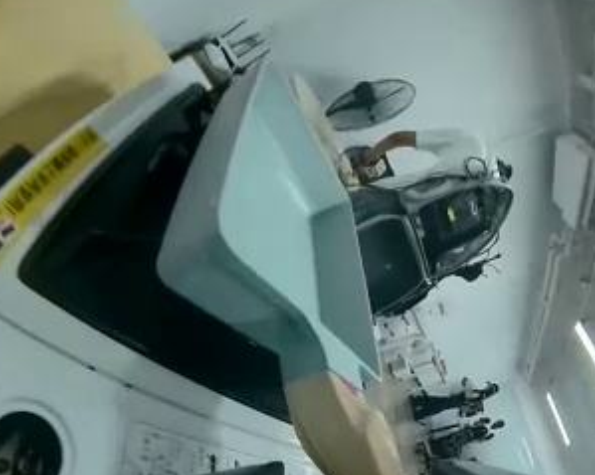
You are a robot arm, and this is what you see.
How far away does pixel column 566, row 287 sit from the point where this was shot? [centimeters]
Pixel column 566, row 287 sits about 325 cm away.
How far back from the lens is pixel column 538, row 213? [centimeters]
319 cm, roughly.
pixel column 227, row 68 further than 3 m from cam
Nope
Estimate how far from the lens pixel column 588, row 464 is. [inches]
107 in, roughly.
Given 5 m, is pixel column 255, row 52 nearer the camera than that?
Yep
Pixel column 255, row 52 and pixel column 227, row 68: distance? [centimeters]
About 71 cm.
